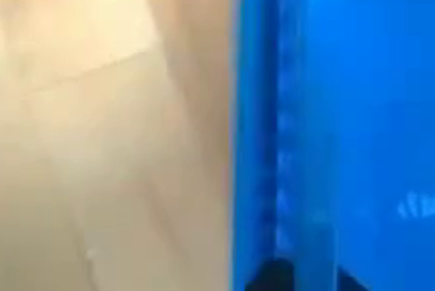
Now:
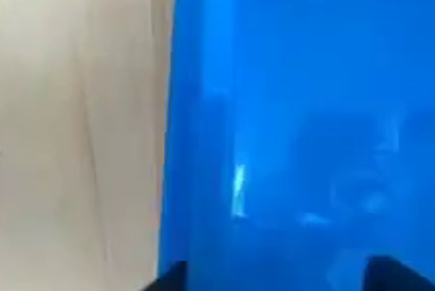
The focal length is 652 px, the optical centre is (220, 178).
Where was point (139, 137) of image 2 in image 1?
[205, 205]
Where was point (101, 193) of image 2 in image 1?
[188, 264]
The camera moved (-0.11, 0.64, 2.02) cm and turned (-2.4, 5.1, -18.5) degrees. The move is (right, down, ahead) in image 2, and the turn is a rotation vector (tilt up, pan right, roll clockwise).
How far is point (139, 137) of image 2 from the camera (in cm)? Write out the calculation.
In image 1: (205, 205)
Lens distortion: small
Without the rotation = (205, 205) rotated by (2.4, -5.1, 18.5) degrees = (144, 163)
Shift in y = 163 - 137 = 26 px
Pixels from centre = 163 - 178 = -15 px
Depth = (focal length × move down - pixels from centre × move ahead) / shift = (652 × 0.64 - (-15) × 2.02) / 26 = (417.28 - (-30.3)) / 26 = 447.58 / 26 = 17.2 cm
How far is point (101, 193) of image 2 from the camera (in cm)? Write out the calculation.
In image 1: (188, 264)
Lens distortion: small
Without the rotation = (188, 264) rotated by (2.4, -5.1, 18.5) degrees = (109, 214)
Shift in y = 214 - 193 = 21 px
Pixels from centre = 214 - 178 = 36 px
Depth = (focal length × move down - pixels from centre × move ahead) / shift = (652 × 0.64 - 36 × 2.02) / 21 = (417.28 - 72.72) / 21 = 344.56 / 21 = 16.4 cm
